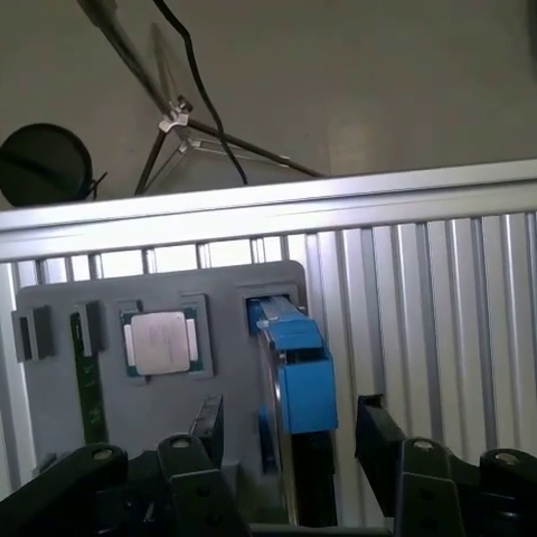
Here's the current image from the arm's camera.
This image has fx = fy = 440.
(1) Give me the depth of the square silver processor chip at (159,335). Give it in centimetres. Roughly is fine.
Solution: 30 centimetres
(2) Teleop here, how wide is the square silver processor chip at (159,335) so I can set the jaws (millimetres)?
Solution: 42 millimetres
